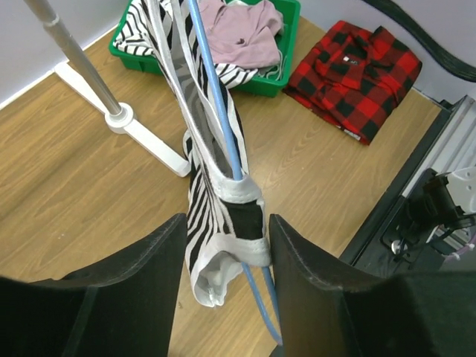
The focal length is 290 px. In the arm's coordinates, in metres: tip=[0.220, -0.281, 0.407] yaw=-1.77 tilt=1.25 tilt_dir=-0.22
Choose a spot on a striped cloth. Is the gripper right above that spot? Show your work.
Striped cloth: pixel (227, 196)
Where the gripper would land: (227, 218)
Error right in the image ≈ 0.000 m
Error up in the image ≈ 0.006 m
Image right, in the arm's axes = (cos(yaw), sin(yaw)) = (cos(-1.77), sin(-1.77)) = (-0.198, -0.980)
Image up, in the arm's axes = (-sin(yaw), cos(yaw)) = (0.980, -0.198)
Move = error right × image right + error up × image up = 0.000 × (-0.198, -0.980) + 0.006 × (0.980, -0.198) = (0.006, -0.001) m
Goal = tip + move = (0.220, -0.281) + (0.006, -0.001) = (0.226, -0.282) m
Distance to move = √(0.006² + (-0.001)²) = 0.006 m
Lined up (within 0.02 m)? 0.006 < 0.02, so yes
